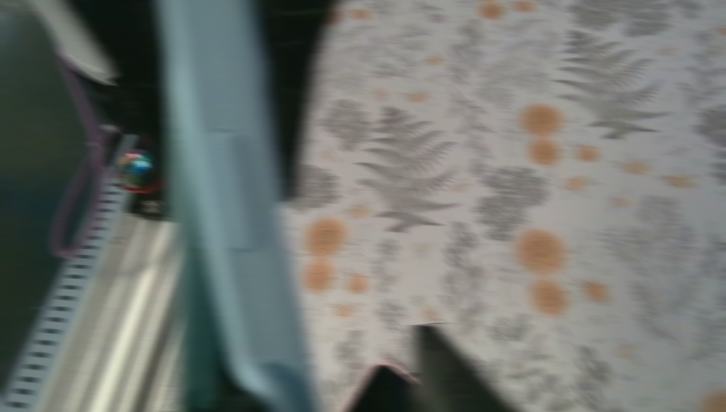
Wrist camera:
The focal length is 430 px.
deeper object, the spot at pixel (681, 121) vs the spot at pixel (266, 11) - The spot at pixel (681, 121)
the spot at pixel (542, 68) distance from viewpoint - 47 cm
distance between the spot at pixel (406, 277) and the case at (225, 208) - 34 cm
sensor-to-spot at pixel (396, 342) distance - 36 cm
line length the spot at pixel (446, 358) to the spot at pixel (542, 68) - 47 cm
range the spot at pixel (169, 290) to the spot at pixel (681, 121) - 52 cm
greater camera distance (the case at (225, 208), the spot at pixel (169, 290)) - The spot at pixel (169, 290)
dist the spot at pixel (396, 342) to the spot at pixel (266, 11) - 33 cm
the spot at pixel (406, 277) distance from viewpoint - 39 cm
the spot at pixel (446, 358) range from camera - 8 cm
